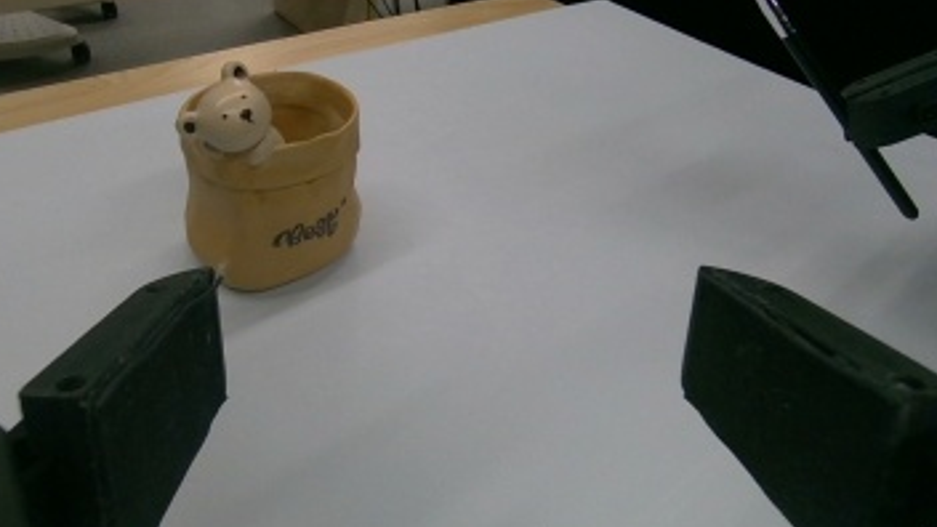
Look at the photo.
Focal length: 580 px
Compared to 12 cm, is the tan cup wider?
no
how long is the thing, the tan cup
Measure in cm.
10.1 cm
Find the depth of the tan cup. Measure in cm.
24.0 cm
